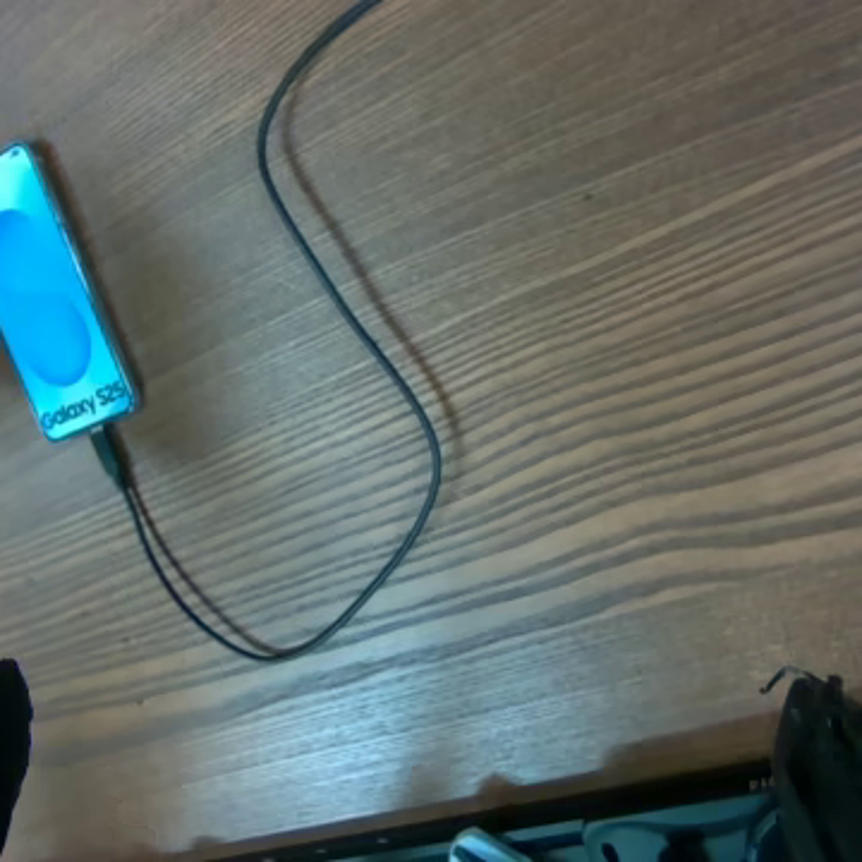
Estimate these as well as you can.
How far into the scene is the phone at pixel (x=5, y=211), counting from the camera in inches? Leave out the unit.
Answer: 15.7
Determine the lateral and vertical displacement of the end effector required to align it with the phone in the gripper's own frame. [inches] Leave out the unit. Count left and up as positive.
Answer: 8.2, 0.3
